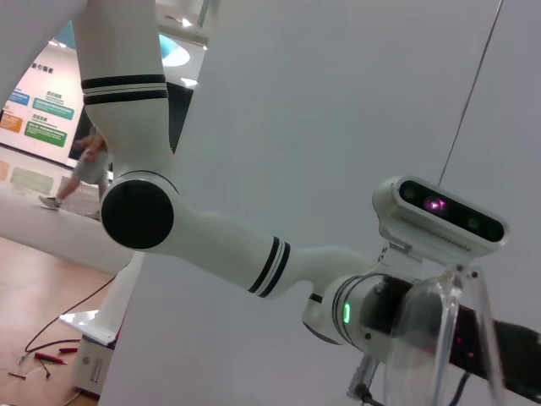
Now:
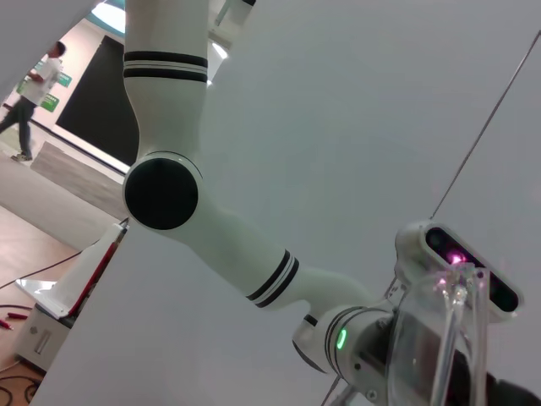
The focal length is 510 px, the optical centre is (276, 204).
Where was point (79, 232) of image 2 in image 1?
[111, 257]
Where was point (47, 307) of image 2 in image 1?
[94, 336]
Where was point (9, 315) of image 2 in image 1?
[61, 350]
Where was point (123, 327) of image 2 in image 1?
[160, 344]
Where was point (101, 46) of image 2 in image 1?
hidden
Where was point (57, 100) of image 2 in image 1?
[64, 134]
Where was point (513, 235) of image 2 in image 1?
[530, 176]
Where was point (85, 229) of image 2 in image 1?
[117, 253]
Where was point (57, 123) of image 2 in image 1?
[69, 156]
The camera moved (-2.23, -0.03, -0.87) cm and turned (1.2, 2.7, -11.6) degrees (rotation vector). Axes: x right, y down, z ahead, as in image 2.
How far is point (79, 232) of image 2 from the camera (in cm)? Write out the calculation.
Same point in image 1: (111, 257)
Lens distortion: small
With the camera's turn undone = (111, 257) rotated by (-1.2, -2.7, 11.6) degrees = (75, 231)
Shift in x = 75 − 79 = -4 px, too small to triangulate
Depth ≈ 329.8 cm
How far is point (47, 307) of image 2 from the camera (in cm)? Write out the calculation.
Same point in image 1: (94, 336)
Lens distortion: small
With the camera's turn undone = (94, 336) rotated by (-1.2, -2.7, 11.6) degrees = (41, 307)
Shift in x = 41 − 47 = -6 px, too small to triangulate
Depth ≈ 193.5 cm
